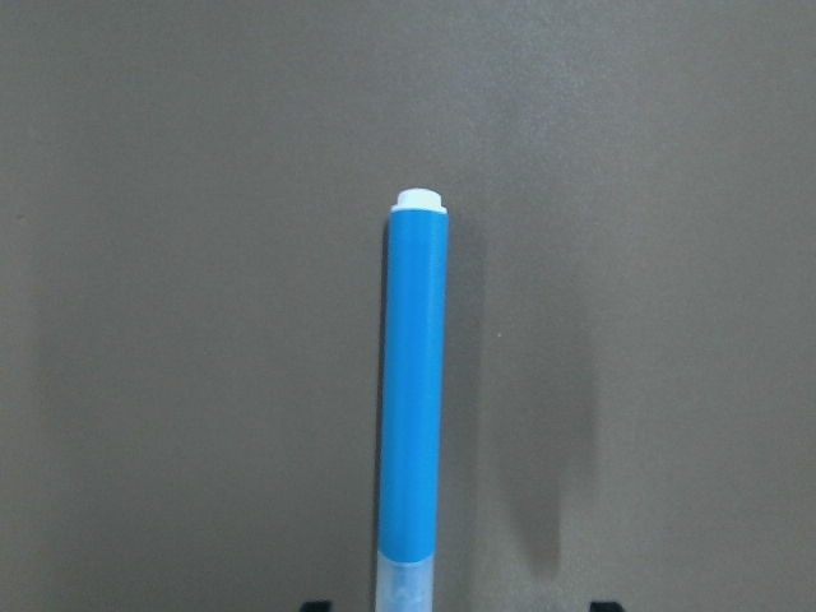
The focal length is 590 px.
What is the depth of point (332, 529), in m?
0.166
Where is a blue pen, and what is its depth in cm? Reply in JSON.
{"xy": [417, 226], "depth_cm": 15.4}
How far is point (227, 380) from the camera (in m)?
0.166
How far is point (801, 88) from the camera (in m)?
0.172
